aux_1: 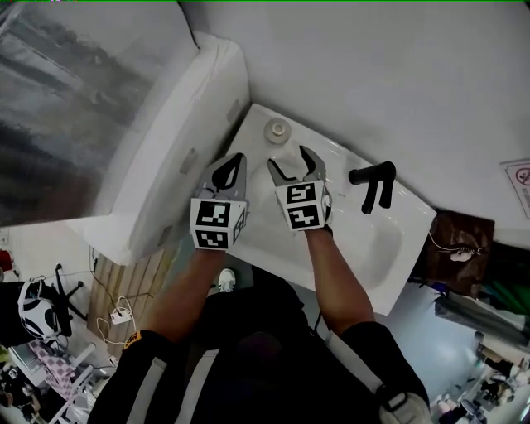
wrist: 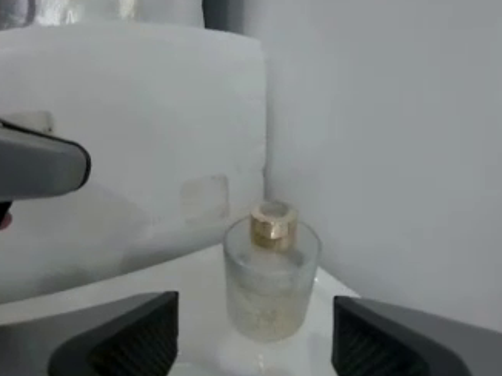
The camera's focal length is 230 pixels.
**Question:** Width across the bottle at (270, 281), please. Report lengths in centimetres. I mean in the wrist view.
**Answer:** 5.8 centimeters

